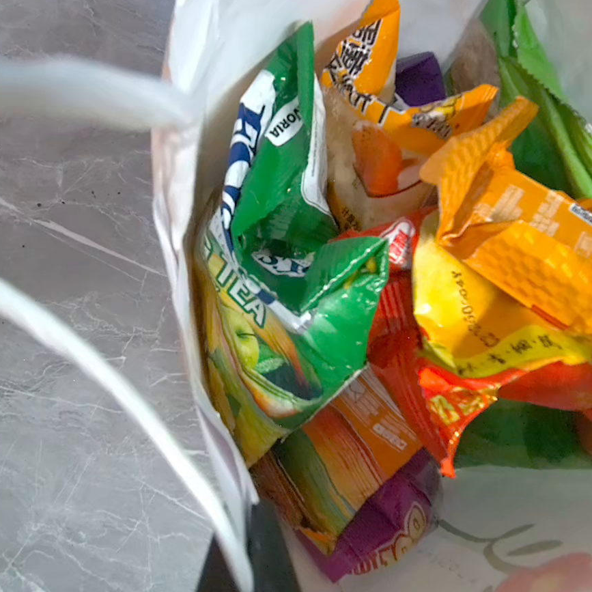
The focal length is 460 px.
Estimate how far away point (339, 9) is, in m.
0.165
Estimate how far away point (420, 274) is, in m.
0.128
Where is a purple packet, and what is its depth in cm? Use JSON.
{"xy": [421, 85], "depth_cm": 21.0}
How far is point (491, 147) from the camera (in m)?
0.136
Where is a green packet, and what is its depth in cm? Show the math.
Position in the image: (289, 285)
Endpoints: (271, 57), (307, 421)
Apparent size = sqrt((307 - 271)**2 + (421 - 57)**2) = 366 px
Actual size ~ 11.2 cm
Depth = focal length * actual size / apparent size = 460 * 11.2 / 366 = 14.1 cm
